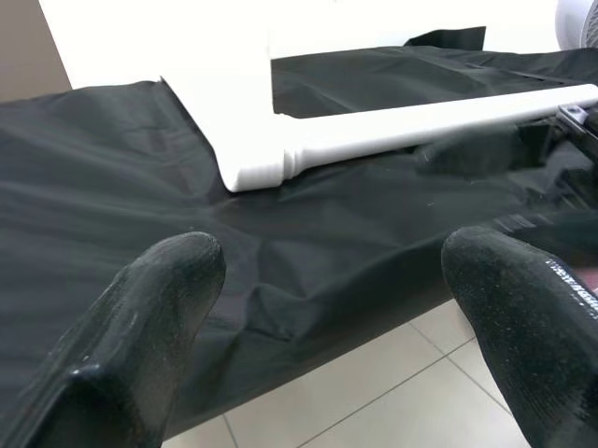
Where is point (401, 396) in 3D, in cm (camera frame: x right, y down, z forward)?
(22.0, 38.6, 85.2)

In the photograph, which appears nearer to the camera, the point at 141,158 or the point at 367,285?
the point at 367,285

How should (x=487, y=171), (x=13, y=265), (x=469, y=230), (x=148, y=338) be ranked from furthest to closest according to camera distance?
(x=487, y=171)
(x=13, y=265)
(x=469, y=230)
(x=148, y=338)

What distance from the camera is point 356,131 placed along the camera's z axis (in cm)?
28.3

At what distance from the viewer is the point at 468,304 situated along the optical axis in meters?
0.092

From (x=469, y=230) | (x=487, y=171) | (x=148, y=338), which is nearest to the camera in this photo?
(x=148, y=338)

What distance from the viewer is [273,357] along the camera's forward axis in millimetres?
178

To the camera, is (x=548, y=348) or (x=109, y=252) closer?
(x=548, y=348)

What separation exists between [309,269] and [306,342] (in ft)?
0.117

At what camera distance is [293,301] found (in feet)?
0.582

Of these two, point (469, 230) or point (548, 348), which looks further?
point (469, 230)

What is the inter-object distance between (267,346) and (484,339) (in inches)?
4.35

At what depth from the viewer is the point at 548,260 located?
0.073m

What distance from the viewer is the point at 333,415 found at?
32.98 inches

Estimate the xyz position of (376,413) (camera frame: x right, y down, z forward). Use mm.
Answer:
(158, 413, 828)

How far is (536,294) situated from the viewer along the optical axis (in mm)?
68

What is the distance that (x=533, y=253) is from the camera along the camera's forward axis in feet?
0.252

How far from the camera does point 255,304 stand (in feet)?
0.558

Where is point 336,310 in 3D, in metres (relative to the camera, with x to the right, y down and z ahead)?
(0.017, 0.043, 0.189)

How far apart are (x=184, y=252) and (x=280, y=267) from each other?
10.5 cm

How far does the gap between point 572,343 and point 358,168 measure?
22.7cm

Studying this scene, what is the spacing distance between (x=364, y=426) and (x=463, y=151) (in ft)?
2.366

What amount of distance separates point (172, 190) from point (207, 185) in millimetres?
24
